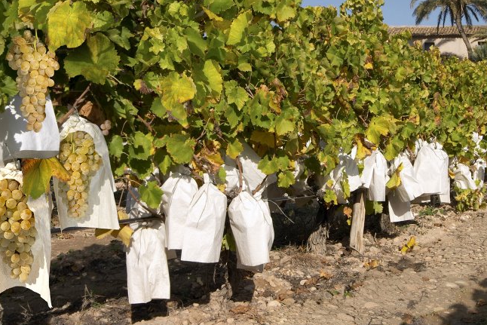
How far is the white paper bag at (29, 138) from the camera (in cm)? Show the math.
Edges: (17, 96), (17, 159)
Physical size ≈ 25.5 cm
Apparent size = 159 − 96 = 63 px
Focal length ≈ 600 px
Depth = focal length × physical size / apparent size = 600 × 25.5 / 63 = 242.9 cm
